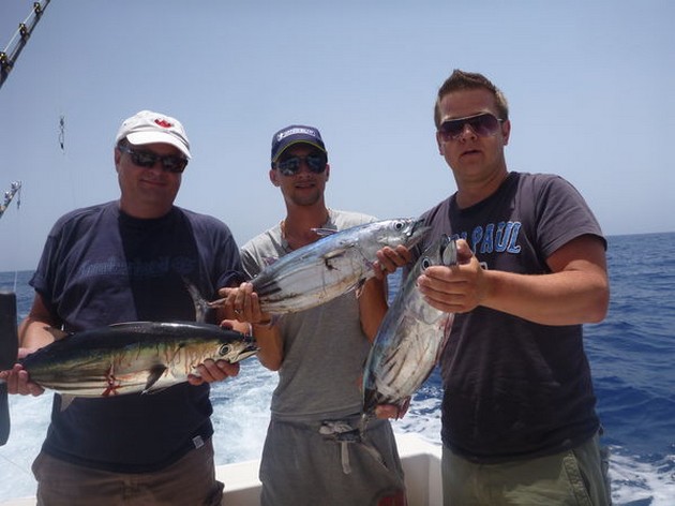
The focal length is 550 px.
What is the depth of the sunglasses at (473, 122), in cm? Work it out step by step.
Opposite edges: (437, 130), (503, 121)
Actual span ≈ 16.0 cm
Apparent span = √((503 − 437)² + (130 − 121)²) = 67 px
Distance = focal length × actual span ÷ apparent span = 550 × 16.0 ÷ 67 = 131.3 cm
